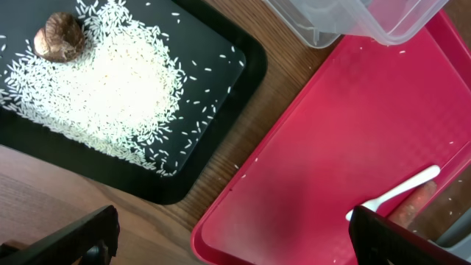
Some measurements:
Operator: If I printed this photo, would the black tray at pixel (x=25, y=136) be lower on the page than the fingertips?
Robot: no
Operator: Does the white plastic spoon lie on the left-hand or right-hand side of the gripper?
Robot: right
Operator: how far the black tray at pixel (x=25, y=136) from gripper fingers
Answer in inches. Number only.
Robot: 9.1
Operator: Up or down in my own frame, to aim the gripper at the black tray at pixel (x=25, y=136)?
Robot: down
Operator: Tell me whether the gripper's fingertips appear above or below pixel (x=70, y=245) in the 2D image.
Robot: above
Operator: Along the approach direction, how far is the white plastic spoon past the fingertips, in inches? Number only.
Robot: 8.8
